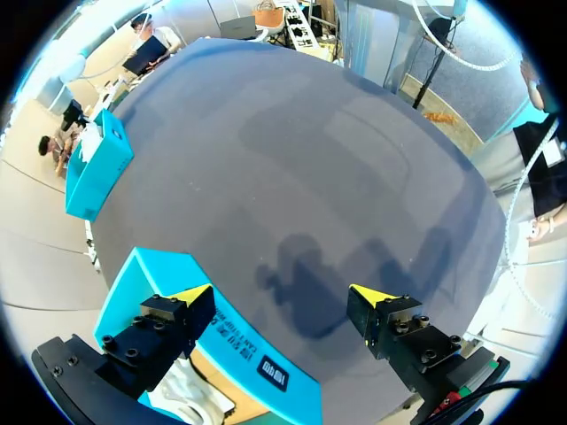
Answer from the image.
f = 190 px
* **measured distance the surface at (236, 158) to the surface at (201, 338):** 33.3 centimeters
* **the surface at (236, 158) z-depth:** 37.3 centimeters
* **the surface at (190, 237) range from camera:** 34.6 centimeters
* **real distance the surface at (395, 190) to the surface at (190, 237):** 41.8 centimeters
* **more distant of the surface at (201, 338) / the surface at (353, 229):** The surface at (353, 229)
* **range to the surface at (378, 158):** 33.3 centimeters
